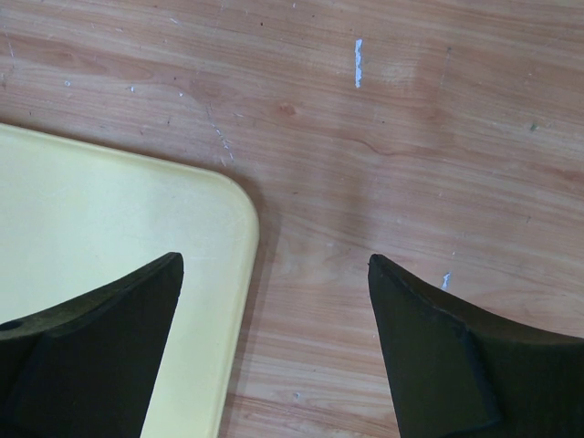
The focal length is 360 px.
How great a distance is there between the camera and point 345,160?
0.692 feet

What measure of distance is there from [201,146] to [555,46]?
0.21m

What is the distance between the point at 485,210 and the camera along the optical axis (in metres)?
0.21

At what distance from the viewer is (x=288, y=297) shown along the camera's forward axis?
22.8cm

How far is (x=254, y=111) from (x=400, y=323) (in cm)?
14.8

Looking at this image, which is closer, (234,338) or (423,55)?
(423,55)

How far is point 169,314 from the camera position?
134 millimetres

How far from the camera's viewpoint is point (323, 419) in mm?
243

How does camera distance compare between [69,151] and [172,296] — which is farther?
[69,151]

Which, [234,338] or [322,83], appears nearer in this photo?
[322,83]

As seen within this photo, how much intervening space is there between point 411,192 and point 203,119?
13.2 cm

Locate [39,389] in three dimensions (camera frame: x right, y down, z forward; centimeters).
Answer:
(-4.6, 3.2, 6.5)

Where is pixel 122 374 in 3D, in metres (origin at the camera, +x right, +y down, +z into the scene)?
(-0.046, 0.044, 0.097)

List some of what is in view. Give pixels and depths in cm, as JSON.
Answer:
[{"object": "smooth yellow rectangular tray", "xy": [109, 210], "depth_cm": 22.1}]

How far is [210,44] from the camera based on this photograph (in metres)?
0.20

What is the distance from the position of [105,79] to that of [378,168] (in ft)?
0.56

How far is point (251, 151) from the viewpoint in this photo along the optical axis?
0.698 ft

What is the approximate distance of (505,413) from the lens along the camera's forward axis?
0.06 metres
